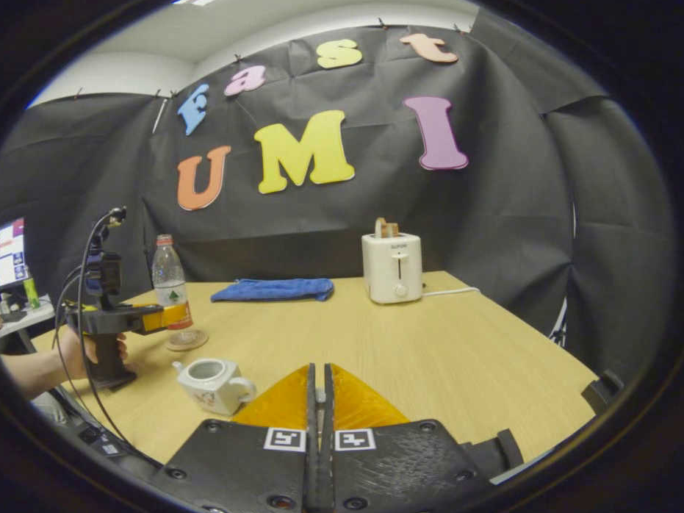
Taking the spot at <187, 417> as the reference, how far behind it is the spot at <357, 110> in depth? 50.6 cm
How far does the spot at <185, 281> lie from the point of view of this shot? 89.8 cm
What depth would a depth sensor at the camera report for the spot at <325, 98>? 69.0 cm
